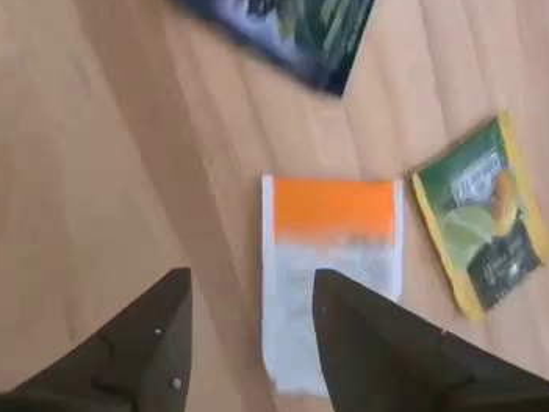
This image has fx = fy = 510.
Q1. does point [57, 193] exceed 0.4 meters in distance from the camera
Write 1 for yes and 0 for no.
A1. 0

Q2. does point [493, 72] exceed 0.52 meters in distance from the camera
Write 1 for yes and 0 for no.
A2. 0

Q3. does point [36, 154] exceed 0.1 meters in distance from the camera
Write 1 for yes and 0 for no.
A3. 1

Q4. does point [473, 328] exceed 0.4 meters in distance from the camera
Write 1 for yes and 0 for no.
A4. 0

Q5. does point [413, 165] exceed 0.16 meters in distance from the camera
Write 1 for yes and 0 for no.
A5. 1

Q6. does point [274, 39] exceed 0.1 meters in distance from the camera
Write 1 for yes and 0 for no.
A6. 1

